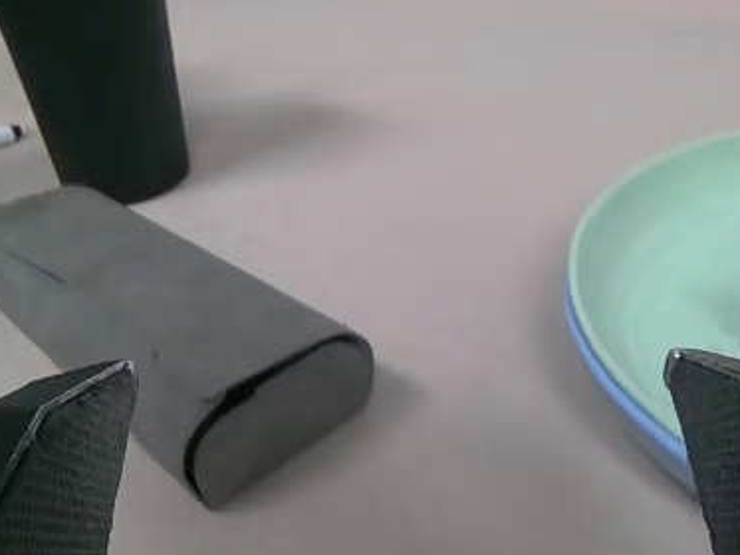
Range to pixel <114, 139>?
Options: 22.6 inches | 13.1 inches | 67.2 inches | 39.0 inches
13.1 inches
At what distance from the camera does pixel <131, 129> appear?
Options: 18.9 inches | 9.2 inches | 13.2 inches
13.2 inches
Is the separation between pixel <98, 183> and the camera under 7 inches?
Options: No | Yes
No
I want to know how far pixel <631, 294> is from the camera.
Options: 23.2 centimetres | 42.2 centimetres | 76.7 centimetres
23.2 centimetres
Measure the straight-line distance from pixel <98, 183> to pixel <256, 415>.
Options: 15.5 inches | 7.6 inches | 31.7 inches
7.6 inches
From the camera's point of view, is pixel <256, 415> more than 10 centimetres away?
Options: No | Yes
Yes
